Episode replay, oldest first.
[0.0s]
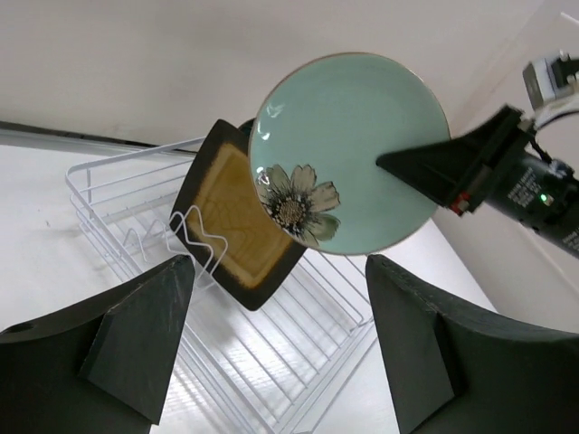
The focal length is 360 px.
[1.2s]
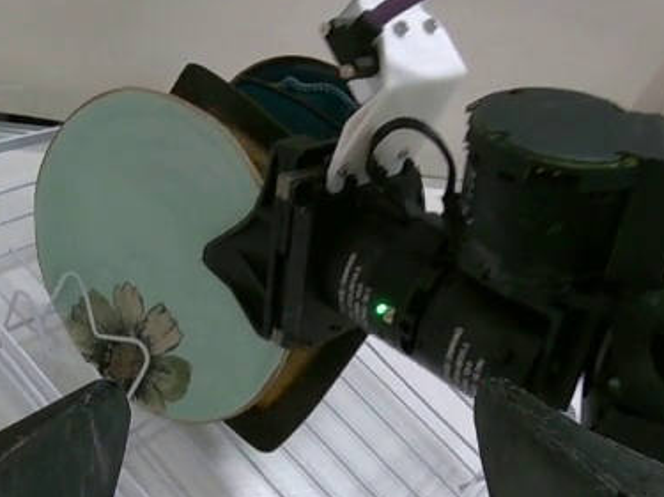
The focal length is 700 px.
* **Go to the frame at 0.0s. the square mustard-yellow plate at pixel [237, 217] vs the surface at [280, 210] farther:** the square mustard-yellow plate at pixel [237, 217]
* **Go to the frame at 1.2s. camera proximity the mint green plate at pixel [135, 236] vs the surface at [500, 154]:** the surface at [500, 154]
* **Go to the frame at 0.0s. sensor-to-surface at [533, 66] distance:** 30 cm
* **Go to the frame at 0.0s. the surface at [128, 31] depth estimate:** 50 cm
